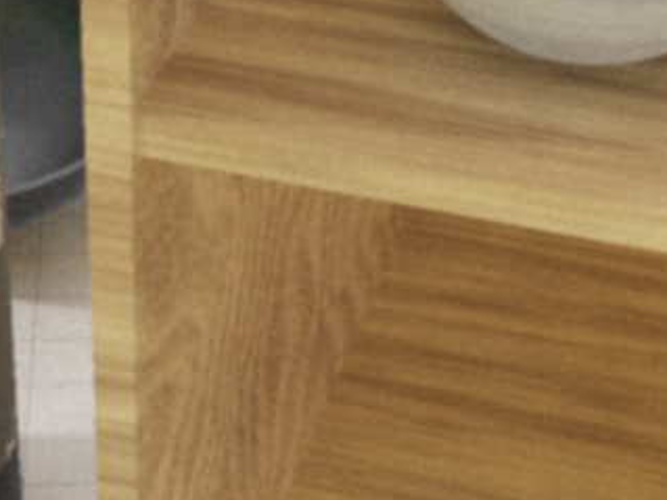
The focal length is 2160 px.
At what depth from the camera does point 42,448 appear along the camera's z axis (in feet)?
2.19

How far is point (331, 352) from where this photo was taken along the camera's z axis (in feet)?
2.19

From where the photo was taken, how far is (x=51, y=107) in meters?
0.80

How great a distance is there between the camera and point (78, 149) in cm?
78.1

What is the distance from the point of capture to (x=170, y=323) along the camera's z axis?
0.48 m

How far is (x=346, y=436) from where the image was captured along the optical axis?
26.09 inches

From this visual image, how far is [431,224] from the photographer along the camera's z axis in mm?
757

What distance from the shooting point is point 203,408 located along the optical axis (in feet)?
1.71

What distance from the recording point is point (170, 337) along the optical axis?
0.48 m
